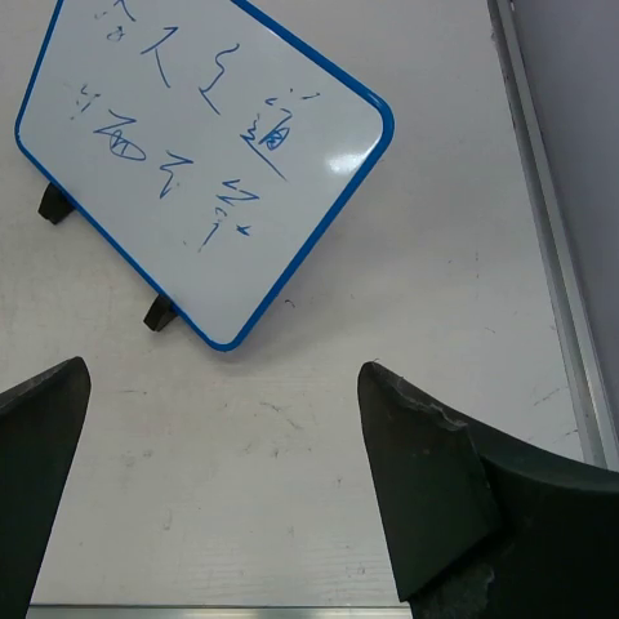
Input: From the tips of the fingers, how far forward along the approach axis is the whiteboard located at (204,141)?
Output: 24.7 centimetres
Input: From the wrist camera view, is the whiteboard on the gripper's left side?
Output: Yes
